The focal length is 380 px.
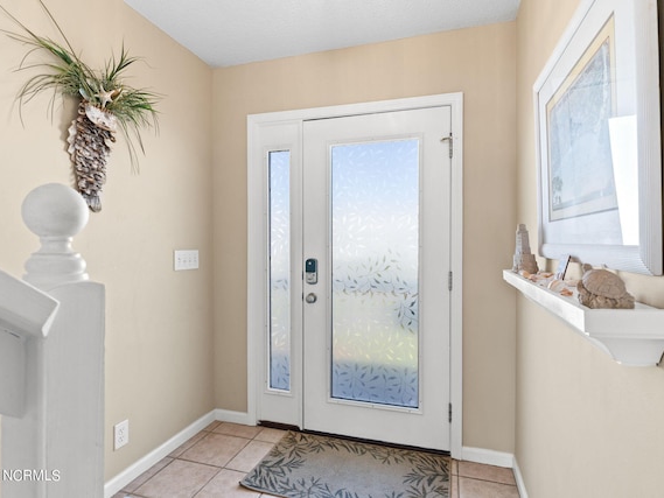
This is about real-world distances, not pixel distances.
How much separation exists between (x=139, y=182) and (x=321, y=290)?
1.22 metres

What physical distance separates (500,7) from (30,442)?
2511mm

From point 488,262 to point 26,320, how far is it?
6.98 feet

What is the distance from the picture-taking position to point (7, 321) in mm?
433

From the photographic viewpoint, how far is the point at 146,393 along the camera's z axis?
211 cm

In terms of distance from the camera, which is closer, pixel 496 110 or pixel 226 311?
pixel 496 110

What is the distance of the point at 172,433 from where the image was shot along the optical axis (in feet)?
7.49

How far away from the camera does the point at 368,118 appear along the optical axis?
235 cm

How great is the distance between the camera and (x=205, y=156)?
8.58 ft

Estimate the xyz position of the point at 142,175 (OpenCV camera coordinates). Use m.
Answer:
(-1.04, -0.40, 2.09)

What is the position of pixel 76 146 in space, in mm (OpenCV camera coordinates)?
(-1137, -457, 1691)

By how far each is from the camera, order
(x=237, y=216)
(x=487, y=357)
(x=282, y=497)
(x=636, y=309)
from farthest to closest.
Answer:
(x=237, y=216)
(x=487, y=357)
(x=282, y=497)
(x=636, y=309)

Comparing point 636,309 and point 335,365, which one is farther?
point 335,365

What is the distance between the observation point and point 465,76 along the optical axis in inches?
86.7

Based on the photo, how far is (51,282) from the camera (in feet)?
1.67

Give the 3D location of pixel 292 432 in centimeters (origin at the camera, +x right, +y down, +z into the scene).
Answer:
(-26, 119, 248)

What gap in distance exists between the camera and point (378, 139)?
2326 mm

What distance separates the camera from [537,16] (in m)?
1.66

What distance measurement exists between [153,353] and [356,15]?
2196mm

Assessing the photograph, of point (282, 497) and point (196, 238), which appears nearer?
point (282, 497)

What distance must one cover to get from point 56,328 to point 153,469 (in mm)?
2026

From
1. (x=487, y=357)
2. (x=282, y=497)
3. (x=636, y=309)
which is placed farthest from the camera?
(x=487, y=357)

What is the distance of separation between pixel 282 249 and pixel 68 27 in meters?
1.55
